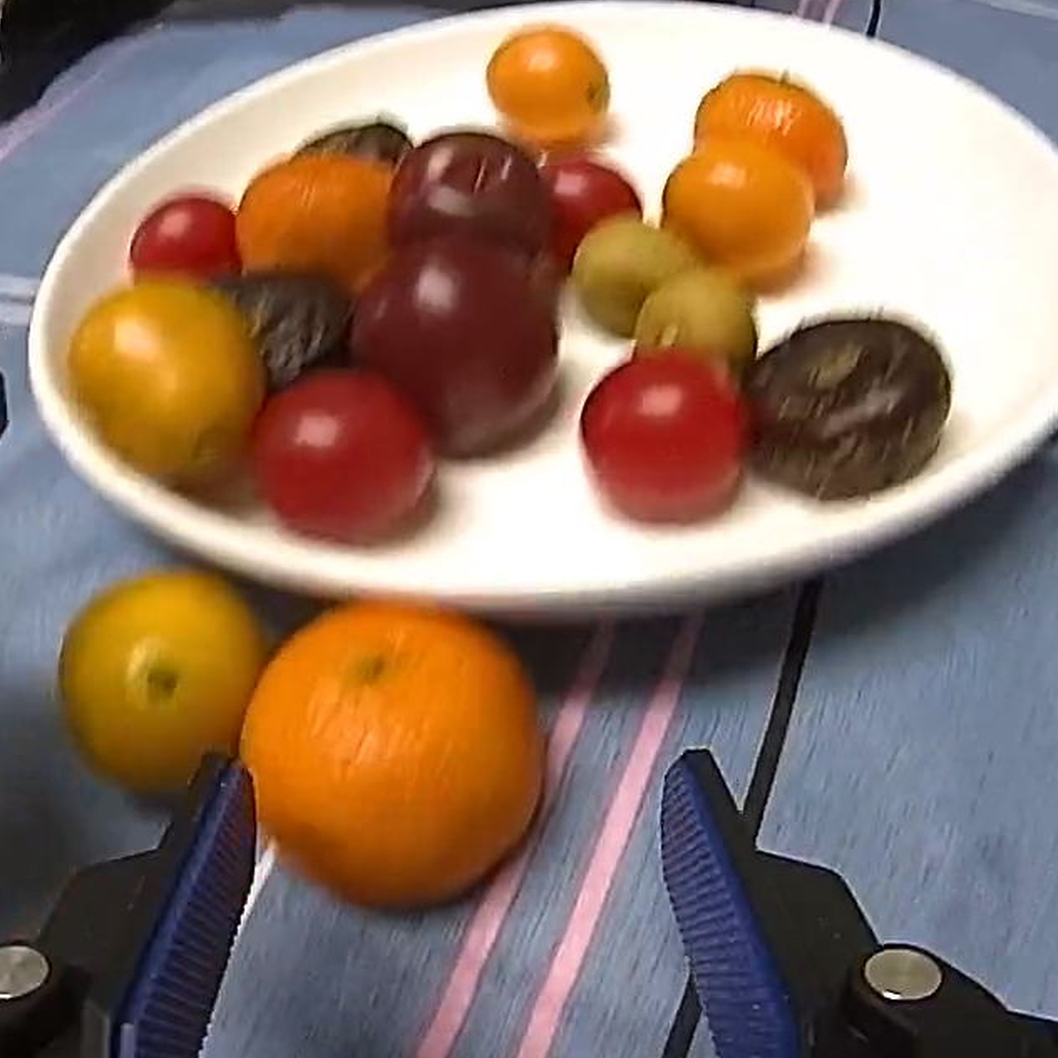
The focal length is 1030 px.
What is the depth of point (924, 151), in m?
0.255
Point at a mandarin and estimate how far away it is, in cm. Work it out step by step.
Pixel: (390, 745)
Endpoints: (241, 733), (544, 781)
Size in pixels = sqrt((544 - 241)**2 + (781 - 733)**2) = 307 px
Actual size ~ 4.5 cm
Distance = focal length * actual size / size in pixels = 1030 * 4.5 / 307 = 15.1 cm
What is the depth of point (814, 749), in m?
0.161
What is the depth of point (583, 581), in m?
0.145
